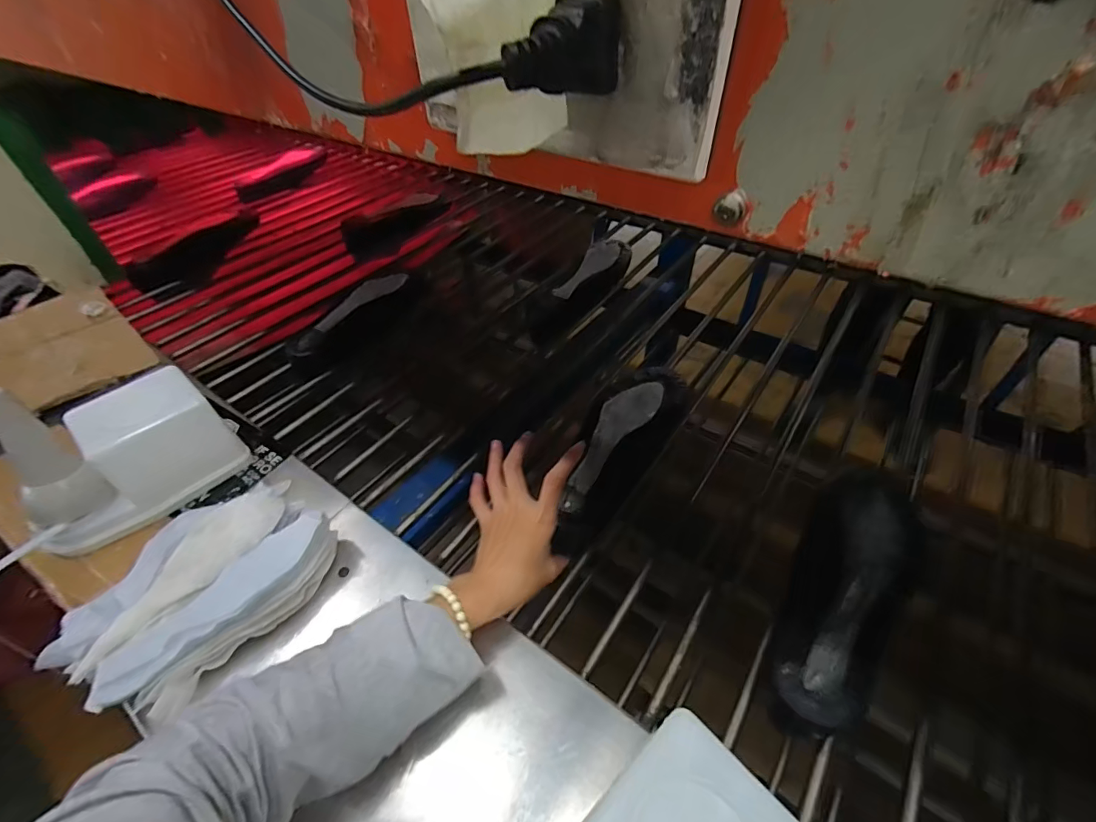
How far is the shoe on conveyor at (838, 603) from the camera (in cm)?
44.4
